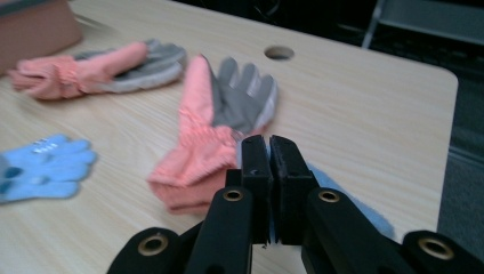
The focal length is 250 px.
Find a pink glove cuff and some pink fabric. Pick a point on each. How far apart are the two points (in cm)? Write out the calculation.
Pink glove cuff: pixel (203, 154), depth: about 21.4 cm
Pink fabric: pixel (54, 77), depth: about 30.8 cm
Gap in the image plane: about 22.1 cm
Depth gap = 30.8 - 21.4 = 9.4 cm
Total distance = sqrt(gap in the image plane^2 + depth gap^2) = sqrt(22.1^2 + 9.4^2) = 24.0 cm
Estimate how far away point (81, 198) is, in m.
0.239
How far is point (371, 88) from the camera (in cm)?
33.5
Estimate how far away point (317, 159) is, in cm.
26.1
